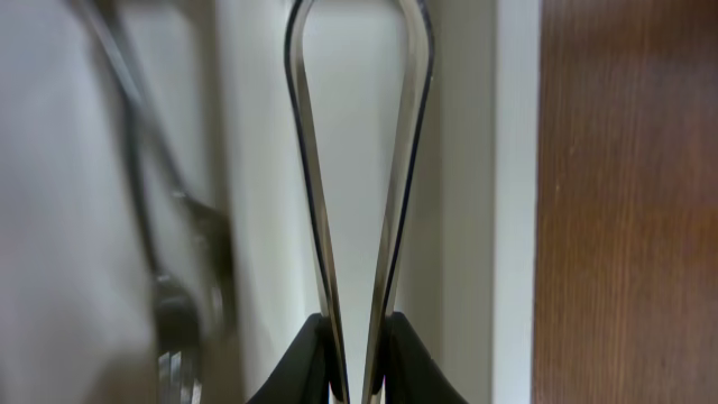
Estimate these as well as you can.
pixel 183,375 camera distance:
8 in
farther of pixel 664,388 and pixel 539,20:
pixel 664,388
pixel 614,17 z-depth:
7 in
depth reading for pixel 635,75:
7 in
spatial distance pixel 183,375 to pixel 614,17:
11 in
pixel 522,71 camera depth:
5 in
pixel 610,264 observed depth:
7 in
